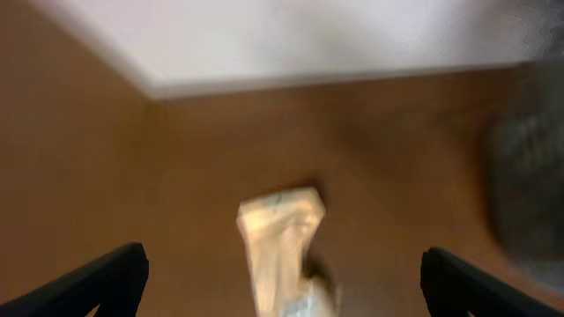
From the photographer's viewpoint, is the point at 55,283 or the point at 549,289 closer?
the point at 55,283

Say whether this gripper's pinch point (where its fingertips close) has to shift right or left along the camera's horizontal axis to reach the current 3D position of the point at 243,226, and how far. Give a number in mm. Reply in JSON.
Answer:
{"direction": "left", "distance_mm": 71}

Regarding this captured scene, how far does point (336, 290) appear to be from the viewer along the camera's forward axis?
0.429 m

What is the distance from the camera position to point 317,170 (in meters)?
0.509

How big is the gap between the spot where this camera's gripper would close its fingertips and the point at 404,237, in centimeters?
39.1

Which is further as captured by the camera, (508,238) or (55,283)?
(508,238)

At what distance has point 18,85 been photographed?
1.594ft

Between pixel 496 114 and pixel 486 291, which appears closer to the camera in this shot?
pixel 486 291

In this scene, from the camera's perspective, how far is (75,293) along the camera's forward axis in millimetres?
66

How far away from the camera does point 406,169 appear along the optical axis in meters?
0.466

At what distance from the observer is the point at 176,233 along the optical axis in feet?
1.770

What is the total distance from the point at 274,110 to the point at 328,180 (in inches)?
7.40

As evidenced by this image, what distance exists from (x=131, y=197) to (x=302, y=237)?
0.380 m

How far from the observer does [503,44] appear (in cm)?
42.9

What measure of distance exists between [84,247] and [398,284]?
600mm

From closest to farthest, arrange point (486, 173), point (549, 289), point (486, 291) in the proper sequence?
point (486, 291), point (549, 289), point (486, 173)

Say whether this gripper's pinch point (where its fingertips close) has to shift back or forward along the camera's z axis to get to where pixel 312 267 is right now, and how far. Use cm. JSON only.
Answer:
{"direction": "forward", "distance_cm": 35.4}

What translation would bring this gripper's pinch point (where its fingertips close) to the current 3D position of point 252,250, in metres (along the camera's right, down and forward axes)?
(-0.053, 0.121, 0.389)

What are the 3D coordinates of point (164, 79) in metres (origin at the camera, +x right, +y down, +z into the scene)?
(-0.263, -0.174, 0.624)

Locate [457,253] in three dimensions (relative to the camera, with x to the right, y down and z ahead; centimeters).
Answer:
(24.6, 13.4, 40.3)

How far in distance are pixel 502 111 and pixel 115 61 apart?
0.729 metres

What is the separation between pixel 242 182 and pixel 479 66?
18.28 inches

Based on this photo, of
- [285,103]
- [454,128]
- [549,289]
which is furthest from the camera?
[285,103]

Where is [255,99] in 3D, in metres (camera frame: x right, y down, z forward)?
(-0.062, -0.127, 0.608)

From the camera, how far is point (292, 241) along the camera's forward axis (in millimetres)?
466

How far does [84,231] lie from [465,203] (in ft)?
2.304

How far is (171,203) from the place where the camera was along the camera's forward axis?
56.8cm
